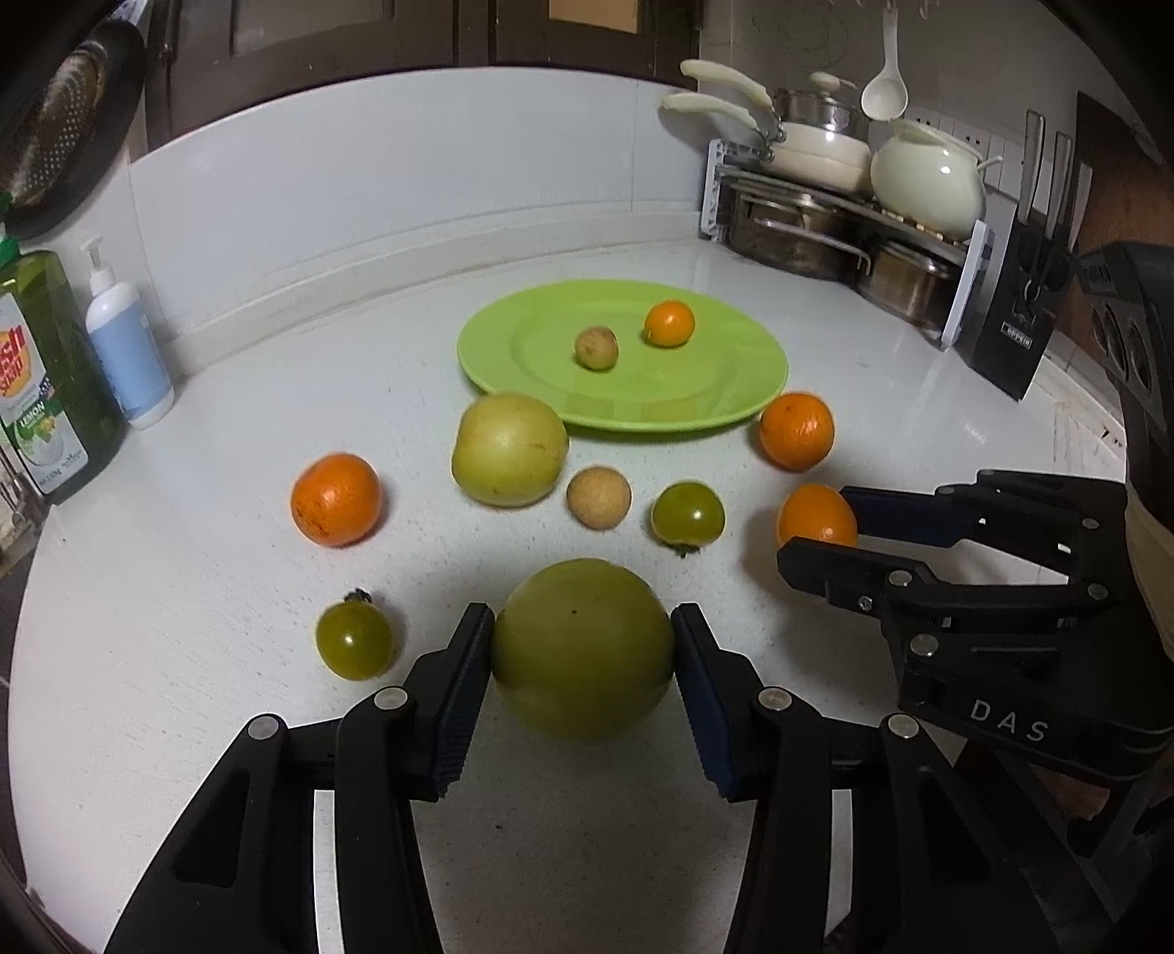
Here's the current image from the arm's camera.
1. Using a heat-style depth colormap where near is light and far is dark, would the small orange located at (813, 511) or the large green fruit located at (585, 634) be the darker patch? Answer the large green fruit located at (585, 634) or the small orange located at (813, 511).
the small orange
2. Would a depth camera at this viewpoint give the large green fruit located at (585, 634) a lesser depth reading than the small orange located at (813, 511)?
yes
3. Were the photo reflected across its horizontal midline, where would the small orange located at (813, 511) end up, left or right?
right
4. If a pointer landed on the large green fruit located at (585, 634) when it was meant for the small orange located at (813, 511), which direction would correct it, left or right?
right
